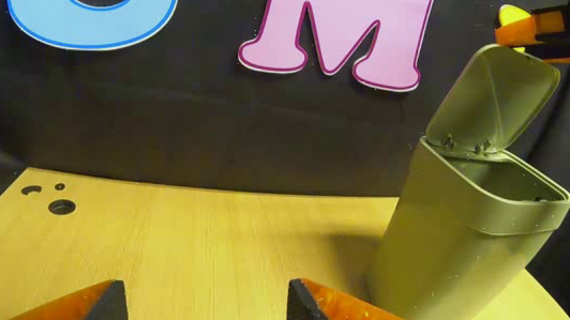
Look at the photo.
Compare the depth of the wooden table near x=200, y=254 and the spot at pixel x=310, y=299; which is closer to the camera?
[1] the spot at pixel x=310, y=299 [2] the wooden table near x=200, y=254
Answer: [1]
Can you measure the spot at pixel x=196, y=169 to the wooden table near x=200, y=254?
[1] 20cm [2] 12cm
Answer: [1]
Does the pale green garbage bin near x=463, y=243 appear deeper in the image than the spot at pixel x=369, y=223?
[1] No [2] Yes
Answer: [1]
Are the camera and the spot at pixel x=160, y=194 separated by more than 50cm?
[1] Yes [2] No
Answer: [1]
